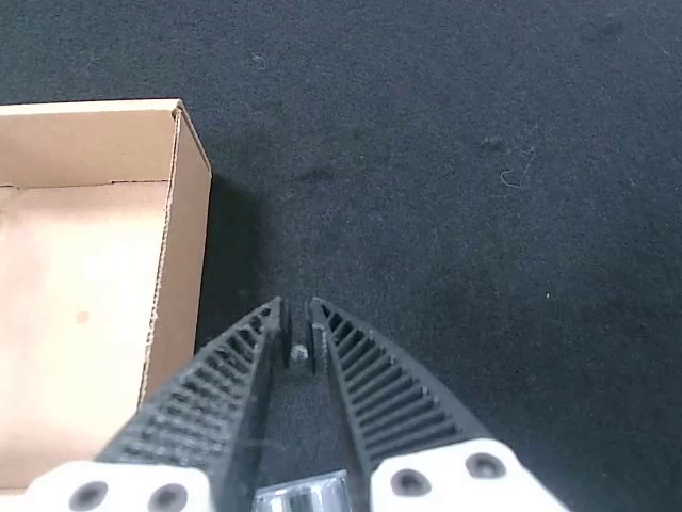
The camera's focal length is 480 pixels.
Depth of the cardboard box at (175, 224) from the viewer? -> roughly 7.3 in
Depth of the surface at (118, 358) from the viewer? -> roughly 8.1 in
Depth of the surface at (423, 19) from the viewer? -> roughly 11.1 in
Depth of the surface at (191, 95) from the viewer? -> roughly 10.5 in
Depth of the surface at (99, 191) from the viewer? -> roughly 9.6 in
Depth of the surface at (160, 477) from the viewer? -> roughly 3.0 in
